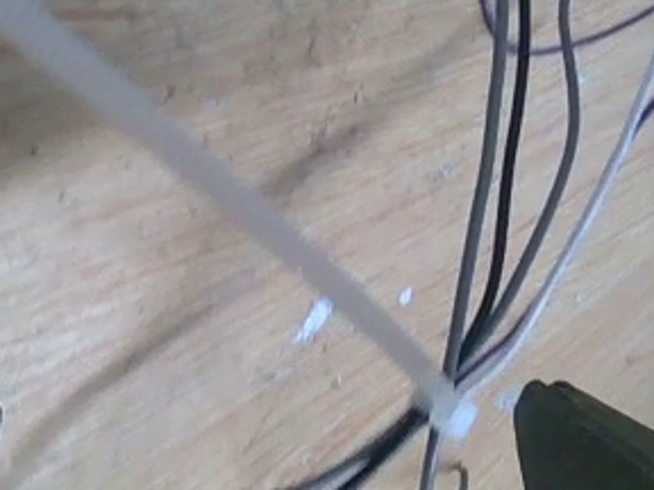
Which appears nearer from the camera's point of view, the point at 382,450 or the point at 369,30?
the point at 369,30

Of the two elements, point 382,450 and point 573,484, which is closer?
point 573,484

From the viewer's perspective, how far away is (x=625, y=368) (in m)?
0.385

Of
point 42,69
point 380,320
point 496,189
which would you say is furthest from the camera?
point 496,189

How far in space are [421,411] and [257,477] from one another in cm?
6.7

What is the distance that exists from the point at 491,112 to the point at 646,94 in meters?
0.099

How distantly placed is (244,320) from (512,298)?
4.71 inches

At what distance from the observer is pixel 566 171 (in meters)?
0.292

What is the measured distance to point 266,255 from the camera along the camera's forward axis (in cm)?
19.8

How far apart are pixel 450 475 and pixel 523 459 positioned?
15.5 cm

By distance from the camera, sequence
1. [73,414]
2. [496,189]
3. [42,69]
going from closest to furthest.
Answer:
1. [42,69]
2. [73,414]
3. [496,189]

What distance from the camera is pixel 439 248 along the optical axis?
0.250 metres

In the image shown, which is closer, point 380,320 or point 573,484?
point 573,484

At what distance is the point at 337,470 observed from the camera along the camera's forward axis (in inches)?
9.60

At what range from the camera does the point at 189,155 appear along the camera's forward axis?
0.174 metres

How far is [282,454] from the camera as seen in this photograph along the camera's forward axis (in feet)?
0.732

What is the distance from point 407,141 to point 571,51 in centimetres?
7.3

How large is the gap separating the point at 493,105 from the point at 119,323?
12.6 centimetres

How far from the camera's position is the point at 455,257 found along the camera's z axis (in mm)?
257

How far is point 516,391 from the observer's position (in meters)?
0.314

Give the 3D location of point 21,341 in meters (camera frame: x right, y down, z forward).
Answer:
(-0.055, 0.017, 0.156)

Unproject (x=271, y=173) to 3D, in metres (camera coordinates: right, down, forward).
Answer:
(-0.012, -0.015, 0.193)

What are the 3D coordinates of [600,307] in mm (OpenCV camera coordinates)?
(103, 24, 344)
